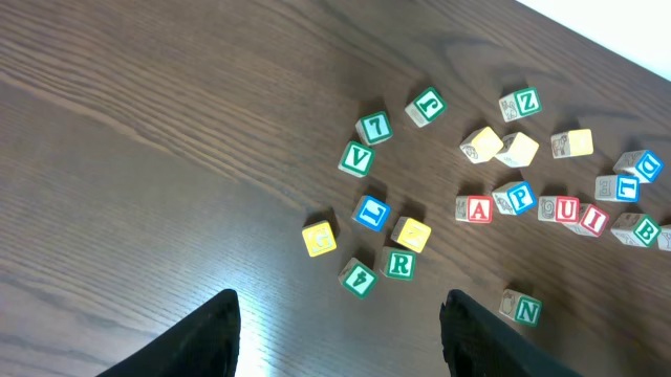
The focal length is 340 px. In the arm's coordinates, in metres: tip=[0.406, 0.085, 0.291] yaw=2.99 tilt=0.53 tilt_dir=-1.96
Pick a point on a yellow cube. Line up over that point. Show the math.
Yellow cube: at (318, 235)
Spot straight below the gripper: (302, 234)
Offset right in the picture ≈ 0.016 m
Offset up in the picture ≈ -0.001 m
Picture right, in the arm's axes = (cos(yaw), sin(yaw)) = (cos(2.99), sin(2.99)) = (-0.989, 0.151)
Picture up, in the arm's axes = (-sin(yaw), cos(yaw)) = (-0.151, -0.989)
Move = offset right * picture right + offset up * picture up = 0.016 * (-0.989, 0.151) + (-0.001) * (-0.151, -0.989) = (-0.016, 0.003) m
Target = tip + move = (0.406, 0.085) + (-0.016, 0.003) = (0.390, 0.088) m
Distance to move = sqrt((-0.016)^2 + 0.003^2) = 0.016 m
Lined up before the move (within 0.02 m)? 0.016 < 0.02, so yes
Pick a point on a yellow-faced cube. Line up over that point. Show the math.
Yellow-faced cube: at (516, 155)
Spot straight below the gripper: (302, 234)
Offset right in the picture ≈ 0.243 m
Offset up in the picture ≈ 0.090 m
Picture right, in the arm's axes = (cos(yaw), sin(yaw)) = (cos(2.99), sin(2.99)) = (-0.989, 0.151)
Picture up, in the arm's axes = (-sin(yaw), cos(yaw)) = (-0.151, -0.989)
Move = offset right * picture right + offset up * picture up = 0.243 * (-0.989, 0.151) + 0.090 * (-0.151, -0.989) = (-0.254, -0.052) m
Target = tip + move = (0.406, 0.085) + (-0.254, -0.052) = (0.152, 0.033) m
Distance to move = sqrt((-0.254)^2 + (-0.052)^2) = 0.259 m
Lined up before the move (within 0.02 m)? 0.259 >= 0.02, so no
